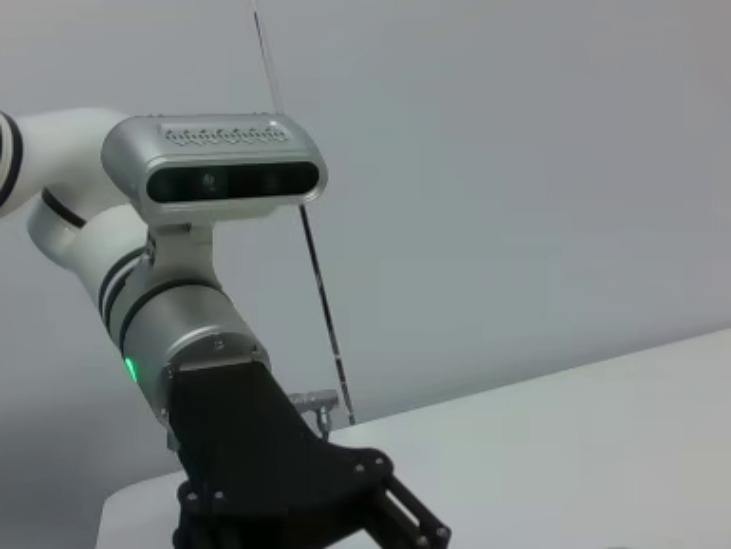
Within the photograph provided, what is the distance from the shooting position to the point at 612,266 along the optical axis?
865mm

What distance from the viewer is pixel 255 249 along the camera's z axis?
833 millimetres

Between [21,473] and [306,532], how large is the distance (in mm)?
438

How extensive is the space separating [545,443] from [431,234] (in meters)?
0.192

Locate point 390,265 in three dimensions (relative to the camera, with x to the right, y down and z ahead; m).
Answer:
(0.018, -0.007, 0.845)

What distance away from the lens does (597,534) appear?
0.585 m

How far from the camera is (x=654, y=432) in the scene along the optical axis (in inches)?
27.89

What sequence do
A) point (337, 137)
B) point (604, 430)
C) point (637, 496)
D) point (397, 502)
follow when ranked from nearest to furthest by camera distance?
point (397, 502), point (637, 496), point (604, 430), point (337, 137)

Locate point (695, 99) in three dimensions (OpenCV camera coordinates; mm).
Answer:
(239, -127, 848)

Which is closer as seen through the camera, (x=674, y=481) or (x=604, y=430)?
(x=674, y=481)

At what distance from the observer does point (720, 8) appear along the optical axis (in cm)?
83.7

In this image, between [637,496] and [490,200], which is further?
[490,200]

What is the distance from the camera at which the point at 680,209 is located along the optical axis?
2.831ft

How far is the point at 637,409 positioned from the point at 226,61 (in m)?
0.362

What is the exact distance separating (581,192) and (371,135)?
162 millimetres

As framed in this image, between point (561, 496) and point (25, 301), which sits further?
point (25, 301)

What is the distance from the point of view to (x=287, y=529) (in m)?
0.427

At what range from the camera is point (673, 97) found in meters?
0.845

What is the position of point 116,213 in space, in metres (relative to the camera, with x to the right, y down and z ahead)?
(-0.126, -0.031, 0.578)

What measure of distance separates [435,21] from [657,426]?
1.039ft

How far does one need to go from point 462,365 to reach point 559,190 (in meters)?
0.148

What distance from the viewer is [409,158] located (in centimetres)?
83.1

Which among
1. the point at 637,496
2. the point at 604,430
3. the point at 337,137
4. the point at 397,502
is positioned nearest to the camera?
the point at 397,502
